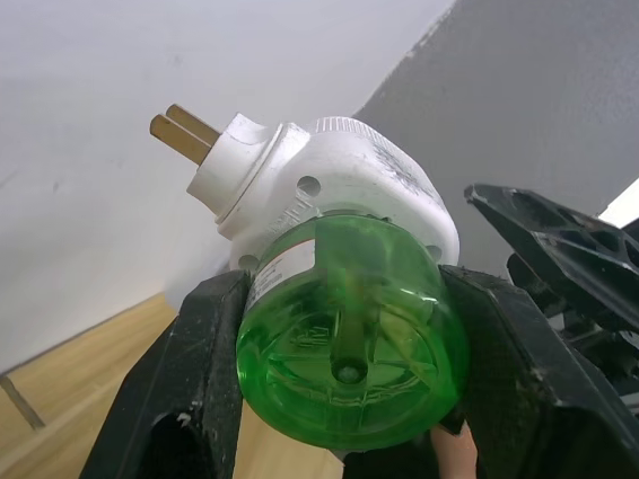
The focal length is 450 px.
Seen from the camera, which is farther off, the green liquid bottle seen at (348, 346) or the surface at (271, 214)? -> The surface at (271, 214)
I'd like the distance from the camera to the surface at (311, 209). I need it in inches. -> 4.0 in
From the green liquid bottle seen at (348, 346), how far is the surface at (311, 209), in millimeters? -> 36 mm
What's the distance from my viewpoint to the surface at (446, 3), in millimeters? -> 548 mm
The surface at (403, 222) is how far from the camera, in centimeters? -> 10.2 cm
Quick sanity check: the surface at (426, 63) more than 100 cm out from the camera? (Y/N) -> N
